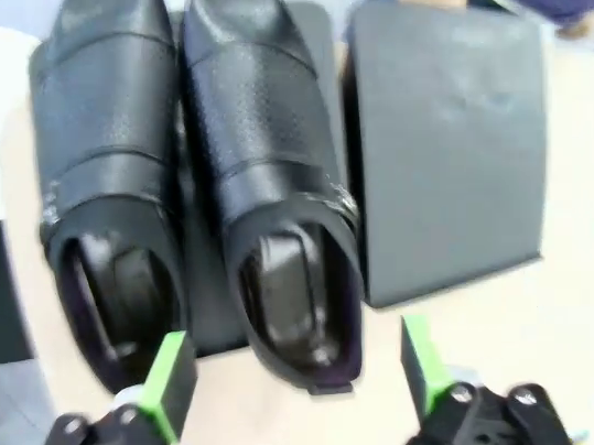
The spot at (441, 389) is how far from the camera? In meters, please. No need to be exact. 0.10 meters.
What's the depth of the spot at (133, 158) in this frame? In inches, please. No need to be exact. Roughly 7 inches from the viewpoint.
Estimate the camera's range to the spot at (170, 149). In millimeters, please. Its depth is about 201 millimeters.
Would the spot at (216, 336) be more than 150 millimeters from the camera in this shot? Yes.
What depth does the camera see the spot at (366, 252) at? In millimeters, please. Depth: 319 millimeters.
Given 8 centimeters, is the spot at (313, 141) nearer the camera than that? No.
